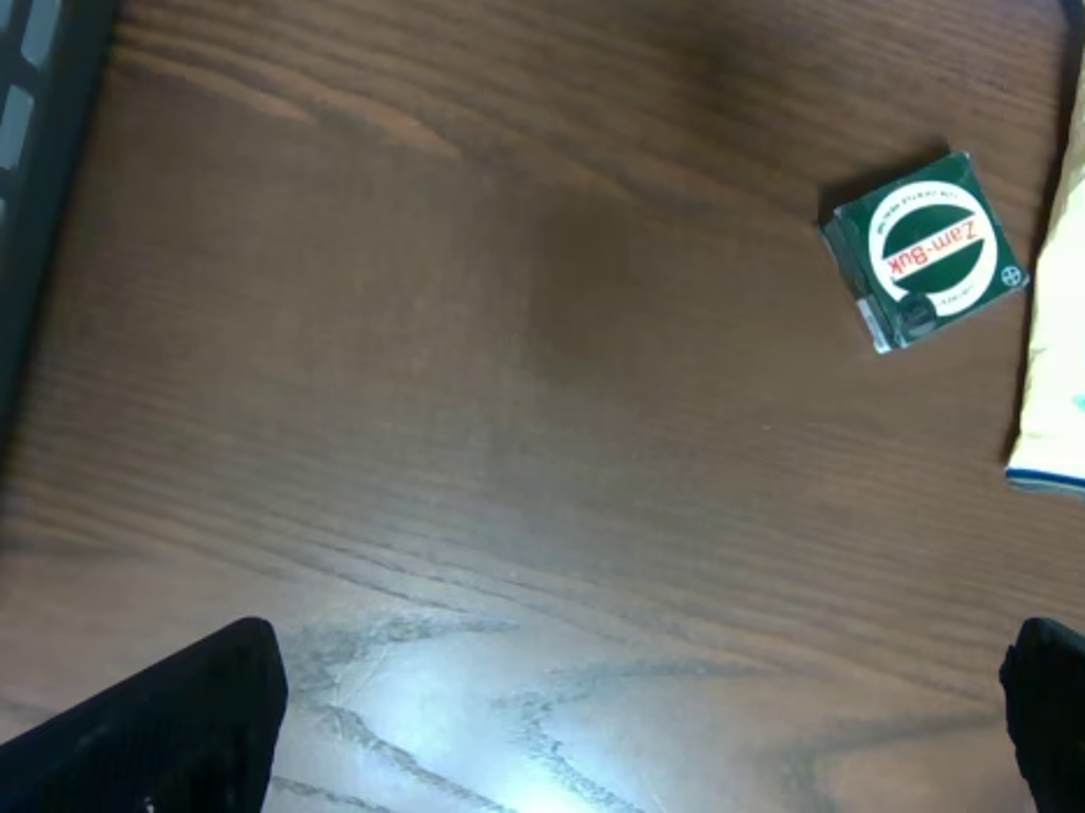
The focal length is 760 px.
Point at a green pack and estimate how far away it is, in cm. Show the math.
Position in the image: (918, 245)
Endpoints: (851, 287), (993, 218)
Apparent size = √((993 − 851)² + (287 − 218)²) = 158 px
True size ≈ 6.5 cm
Depth = focal length × true size ÷ apparent size = 760 × 6.5 ÷ 158 = 31.3 cm
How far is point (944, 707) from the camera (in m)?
0.321
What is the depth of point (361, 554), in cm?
29.4
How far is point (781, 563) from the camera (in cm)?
31.6
